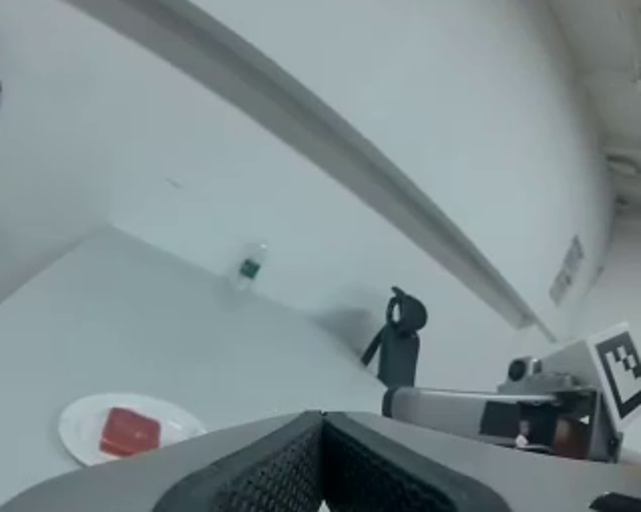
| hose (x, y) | No hose in view. |
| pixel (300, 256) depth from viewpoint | 48.0 inches. |
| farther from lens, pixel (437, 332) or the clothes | Not in the image. |
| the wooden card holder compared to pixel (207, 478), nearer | Not found. |
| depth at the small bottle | 43.1 inches. |
